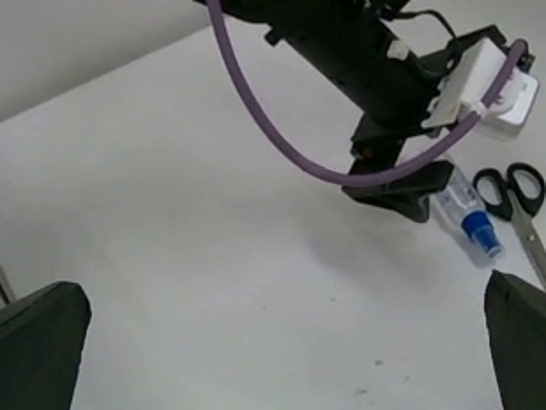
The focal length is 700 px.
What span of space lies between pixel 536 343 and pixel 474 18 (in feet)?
2.553

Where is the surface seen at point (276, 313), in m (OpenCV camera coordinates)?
(0.003, 0.088, 0.570)

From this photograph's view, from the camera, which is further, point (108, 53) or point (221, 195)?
point (108, 53)

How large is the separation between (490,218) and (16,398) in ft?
1.766

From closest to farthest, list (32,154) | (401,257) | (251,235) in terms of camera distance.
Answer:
(401,257) < (251,235) < (32,154)

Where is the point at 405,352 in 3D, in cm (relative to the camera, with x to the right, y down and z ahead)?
(10.1, 11.2, 52.5)

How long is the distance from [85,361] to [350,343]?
0.700 feet

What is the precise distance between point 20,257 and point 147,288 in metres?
0.141

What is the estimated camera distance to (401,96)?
0.489m

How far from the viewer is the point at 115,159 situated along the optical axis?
74.4 centimetres

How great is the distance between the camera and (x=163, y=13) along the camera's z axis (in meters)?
0.897

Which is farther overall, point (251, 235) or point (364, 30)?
point (251, 235)

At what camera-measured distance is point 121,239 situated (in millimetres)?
661

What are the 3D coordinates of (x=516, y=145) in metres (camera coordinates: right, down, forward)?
(0.235, -0.057, 0.661)

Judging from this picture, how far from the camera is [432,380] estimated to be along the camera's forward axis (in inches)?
19.84

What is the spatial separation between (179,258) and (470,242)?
0.256 m

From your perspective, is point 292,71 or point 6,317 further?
point 292,71

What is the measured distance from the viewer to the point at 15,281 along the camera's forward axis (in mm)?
645

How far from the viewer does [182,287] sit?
0.606 m

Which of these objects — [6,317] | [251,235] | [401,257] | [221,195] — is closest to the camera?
[6,317]

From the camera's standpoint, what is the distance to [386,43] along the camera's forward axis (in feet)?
1.557

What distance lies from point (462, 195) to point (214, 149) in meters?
0.265

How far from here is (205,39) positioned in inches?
34.96
